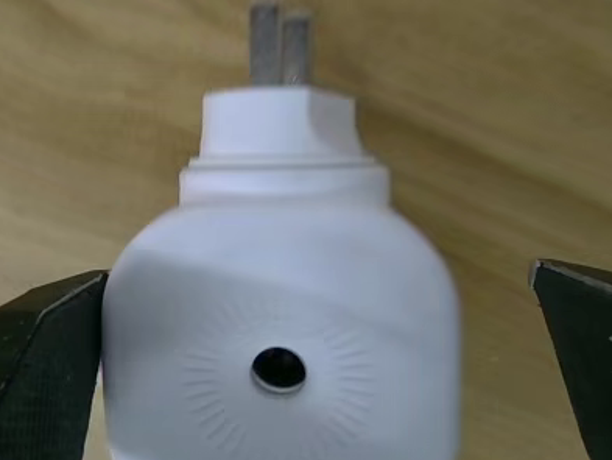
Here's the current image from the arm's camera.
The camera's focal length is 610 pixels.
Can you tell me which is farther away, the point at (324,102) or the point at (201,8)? the point at (201,8)
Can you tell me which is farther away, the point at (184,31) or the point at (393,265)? the point at (184,31)
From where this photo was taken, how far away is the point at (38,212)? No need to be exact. approximately 13 centimetres
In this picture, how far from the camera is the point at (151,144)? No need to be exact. approximately 13 centimetres
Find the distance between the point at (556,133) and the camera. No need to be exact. approximately 12 centimetres
